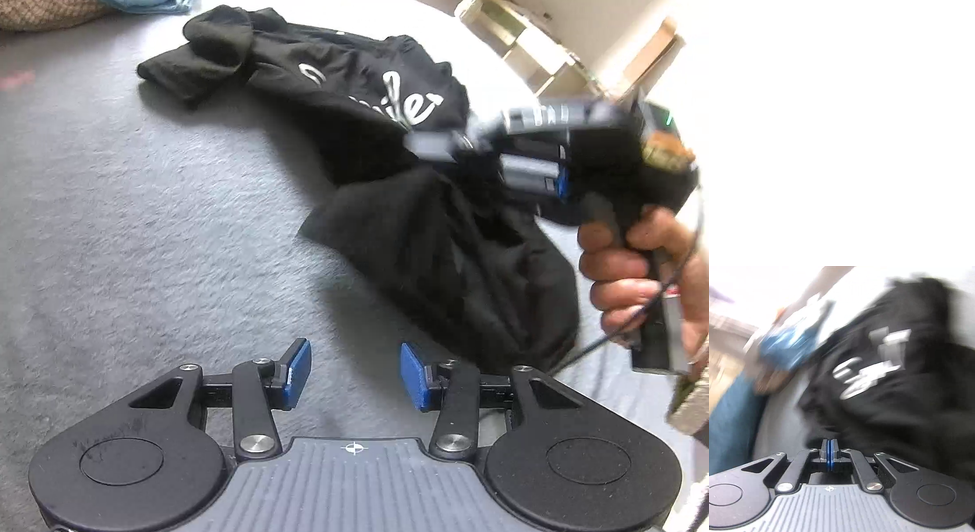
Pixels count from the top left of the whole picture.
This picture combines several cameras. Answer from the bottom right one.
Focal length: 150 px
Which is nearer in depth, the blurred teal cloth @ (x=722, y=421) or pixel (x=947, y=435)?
pixel (x=947, y=435)
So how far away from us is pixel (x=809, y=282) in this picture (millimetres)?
1117 millimetres
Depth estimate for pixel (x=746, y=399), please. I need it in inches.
26.5 inches
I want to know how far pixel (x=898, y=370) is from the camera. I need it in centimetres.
18.5 centimetres
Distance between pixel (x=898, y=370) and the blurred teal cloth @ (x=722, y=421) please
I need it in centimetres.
80.9 centimetres
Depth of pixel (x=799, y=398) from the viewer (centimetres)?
39.1 centimetres
